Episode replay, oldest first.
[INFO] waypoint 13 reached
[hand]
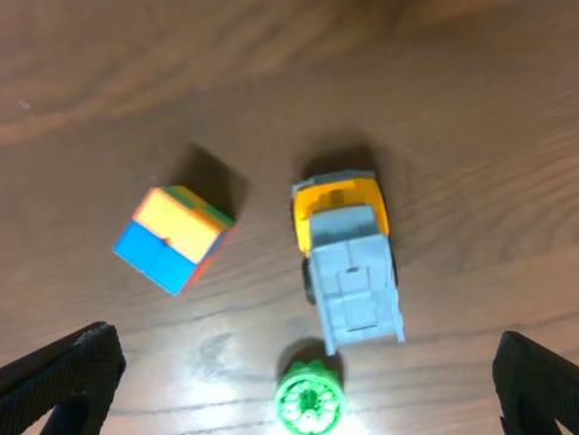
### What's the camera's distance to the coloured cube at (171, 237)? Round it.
24 cm

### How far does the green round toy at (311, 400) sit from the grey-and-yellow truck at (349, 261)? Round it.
12 cm

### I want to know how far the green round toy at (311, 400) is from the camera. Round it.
27 cm

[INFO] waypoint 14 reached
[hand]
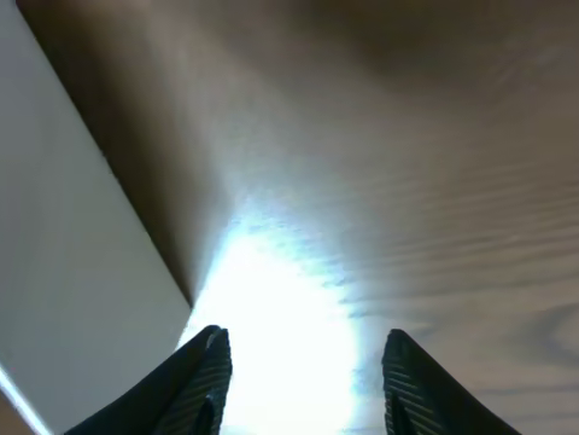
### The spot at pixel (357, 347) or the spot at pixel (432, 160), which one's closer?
the spot at pixel (432, 160)

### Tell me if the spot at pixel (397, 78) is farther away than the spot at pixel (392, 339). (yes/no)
yes

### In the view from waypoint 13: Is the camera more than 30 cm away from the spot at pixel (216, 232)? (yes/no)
no

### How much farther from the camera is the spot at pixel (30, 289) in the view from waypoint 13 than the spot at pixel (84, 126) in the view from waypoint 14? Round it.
13 cm

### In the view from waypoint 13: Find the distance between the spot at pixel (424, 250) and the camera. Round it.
28 cm

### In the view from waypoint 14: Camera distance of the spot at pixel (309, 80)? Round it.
17 cm

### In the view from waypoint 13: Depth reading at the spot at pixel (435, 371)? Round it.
29 cm

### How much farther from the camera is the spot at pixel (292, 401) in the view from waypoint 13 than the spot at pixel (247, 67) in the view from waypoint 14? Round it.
11 cm

